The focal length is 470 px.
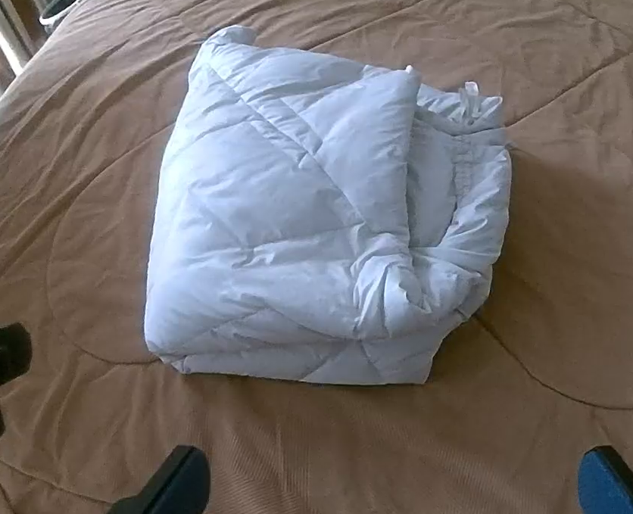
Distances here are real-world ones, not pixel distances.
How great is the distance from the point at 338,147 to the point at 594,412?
330mm

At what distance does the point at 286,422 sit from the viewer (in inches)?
15.49

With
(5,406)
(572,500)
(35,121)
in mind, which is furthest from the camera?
(35,121)

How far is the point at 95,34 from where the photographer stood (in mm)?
724

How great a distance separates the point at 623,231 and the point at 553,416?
0.224 metres

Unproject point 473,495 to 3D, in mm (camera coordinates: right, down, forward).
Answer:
(128, 199, 339)

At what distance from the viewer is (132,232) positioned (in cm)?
50.8

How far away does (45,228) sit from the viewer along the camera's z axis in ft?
1.719

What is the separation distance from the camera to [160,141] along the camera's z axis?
56.3cm

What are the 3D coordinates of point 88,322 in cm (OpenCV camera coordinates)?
(-24.7, 6.2, 45.8)

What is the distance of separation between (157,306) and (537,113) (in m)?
0.480

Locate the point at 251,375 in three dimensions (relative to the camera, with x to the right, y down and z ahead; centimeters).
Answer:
(-6.1, 10.5, 41.3)

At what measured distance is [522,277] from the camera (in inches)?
16.55

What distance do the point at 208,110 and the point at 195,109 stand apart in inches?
0.95

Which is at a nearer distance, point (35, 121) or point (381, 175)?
point (381, 175)

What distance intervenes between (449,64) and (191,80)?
326 mm

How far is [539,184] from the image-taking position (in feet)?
1.522

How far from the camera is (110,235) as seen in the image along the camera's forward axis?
1.669ft

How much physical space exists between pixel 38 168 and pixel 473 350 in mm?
608

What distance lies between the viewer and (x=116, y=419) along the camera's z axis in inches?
16.18

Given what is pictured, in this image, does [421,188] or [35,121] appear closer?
[421,188]

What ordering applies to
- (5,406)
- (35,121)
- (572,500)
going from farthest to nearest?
1. (35,121)
2. (5,406)
3. (572,500)

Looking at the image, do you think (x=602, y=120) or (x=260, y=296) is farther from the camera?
(x=602, y=120)
